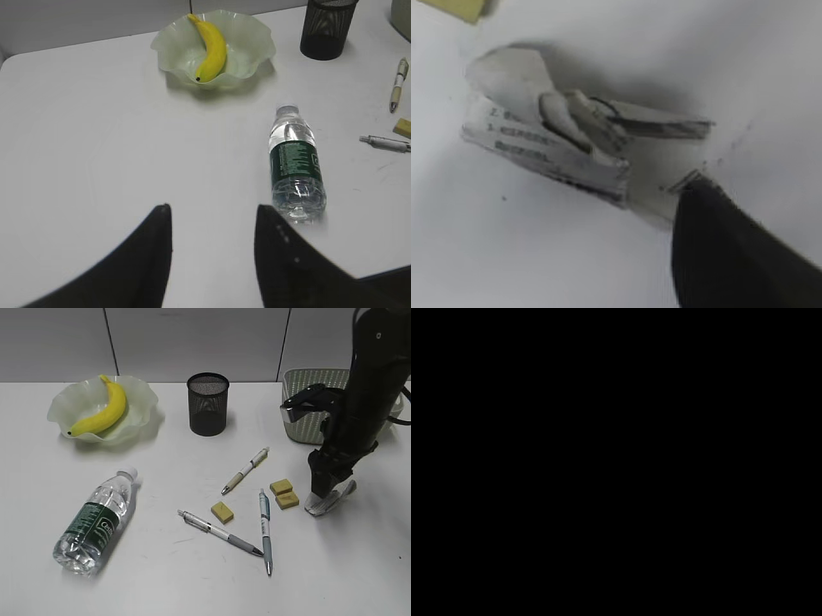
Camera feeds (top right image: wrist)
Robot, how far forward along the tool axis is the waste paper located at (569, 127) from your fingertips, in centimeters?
Approx. 2.6 centimeters.

